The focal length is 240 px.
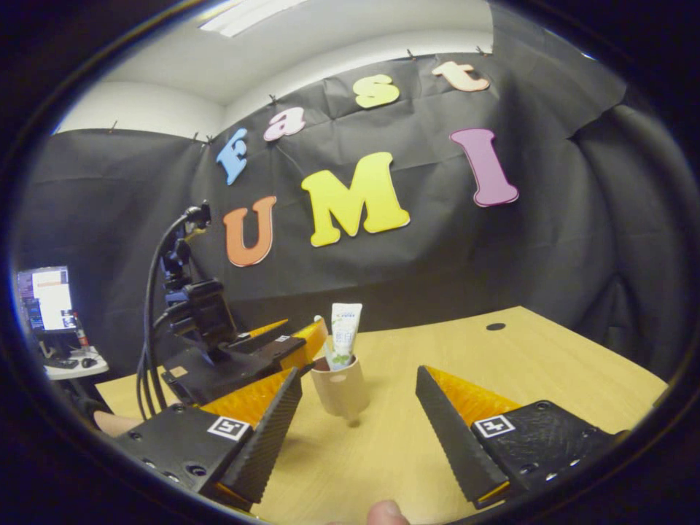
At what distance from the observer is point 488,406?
0.074 metres

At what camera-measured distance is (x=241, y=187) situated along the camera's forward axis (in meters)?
1.053

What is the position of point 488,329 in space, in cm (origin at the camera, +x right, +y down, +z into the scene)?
(34.6, 18.7, 49.0)

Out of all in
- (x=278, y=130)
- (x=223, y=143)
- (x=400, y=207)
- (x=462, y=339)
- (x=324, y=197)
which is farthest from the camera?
(x=223, y=143)

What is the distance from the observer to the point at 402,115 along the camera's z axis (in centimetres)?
73.7

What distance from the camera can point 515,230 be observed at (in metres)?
0.549

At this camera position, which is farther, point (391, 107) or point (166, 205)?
point (166, 205)

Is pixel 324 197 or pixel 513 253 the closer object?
pixel 513 253

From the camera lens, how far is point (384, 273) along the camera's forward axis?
719mm

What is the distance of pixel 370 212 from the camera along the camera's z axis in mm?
755

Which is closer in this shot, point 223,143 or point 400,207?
point 400,207

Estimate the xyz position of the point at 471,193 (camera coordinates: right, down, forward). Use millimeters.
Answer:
(353, -234, 596)

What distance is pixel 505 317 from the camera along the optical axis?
520 mm

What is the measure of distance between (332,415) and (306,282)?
0.585m

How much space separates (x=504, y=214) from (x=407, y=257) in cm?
33.5

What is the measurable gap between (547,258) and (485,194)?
29.2 cm

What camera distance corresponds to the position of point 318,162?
87.0cm

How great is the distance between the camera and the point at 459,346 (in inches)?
17.60

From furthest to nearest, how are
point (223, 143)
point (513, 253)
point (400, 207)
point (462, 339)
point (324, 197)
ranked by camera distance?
point (223, 143) > point (324, 197) > point (400, 207) > point (513, 253) > point (462, 339)

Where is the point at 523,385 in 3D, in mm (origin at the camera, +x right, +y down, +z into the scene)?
(256, 205, 226)

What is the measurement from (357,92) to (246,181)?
745 millimetres

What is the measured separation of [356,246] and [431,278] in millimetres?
267

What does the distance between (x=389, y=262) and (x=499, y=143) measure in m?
0.587
